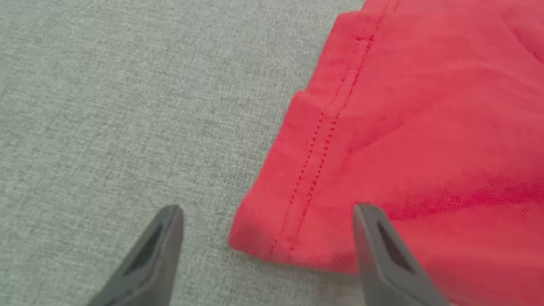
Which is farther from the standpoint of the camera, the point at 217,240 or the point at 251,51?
the point at 251,51

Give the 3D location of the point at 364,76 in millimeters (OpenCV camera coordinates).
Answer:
(37, -30, 175)

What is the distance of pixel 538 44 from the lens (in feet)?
0.644

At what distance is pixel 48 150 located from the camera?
14.2cm

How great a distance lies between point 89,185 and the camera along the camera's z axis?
13.5 cm

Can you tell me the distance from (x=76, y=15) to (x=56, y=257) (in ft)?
0.414

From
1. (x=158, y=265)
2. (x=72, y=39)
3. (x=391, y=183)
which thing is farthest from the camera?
(x=72, y=39)

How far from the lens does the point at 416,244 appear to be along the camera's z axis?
0.122 metres

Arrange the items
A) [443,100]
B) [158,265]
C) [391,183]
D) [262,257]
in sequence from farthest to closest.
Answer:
[443,100]
[391,183]
[262,257]
[158,265]

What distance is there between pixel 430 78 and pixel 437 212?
5.8 cm

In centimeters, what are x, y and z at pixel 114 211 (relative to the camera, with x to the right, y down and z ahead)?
(-5.0, 1.8, 13.0)

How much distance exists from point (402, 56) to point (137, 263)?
140 millimetres

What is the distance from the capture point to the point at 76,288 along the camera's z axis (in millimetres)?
113

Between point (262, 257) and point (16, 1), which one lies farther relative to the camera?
point (16, 1)

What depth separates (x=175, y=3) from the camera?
216mm

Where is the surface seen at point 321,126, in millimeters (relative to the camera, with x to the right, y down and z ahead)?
(18, -9, 151)

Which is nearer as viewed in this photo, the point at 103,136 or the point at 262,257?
the point at 262,257

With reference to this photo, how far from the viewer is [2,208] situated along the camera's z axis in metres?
0.126

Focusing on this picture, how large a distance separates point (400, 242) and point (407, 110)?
0.254ft

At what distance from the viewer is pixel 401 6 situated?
9.03 inches

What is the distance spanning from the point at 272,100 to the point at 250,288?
0.080 meters

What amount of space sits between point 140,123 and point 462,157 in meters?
0.113

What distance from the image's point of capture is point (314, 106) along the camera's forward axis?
155 millimetres
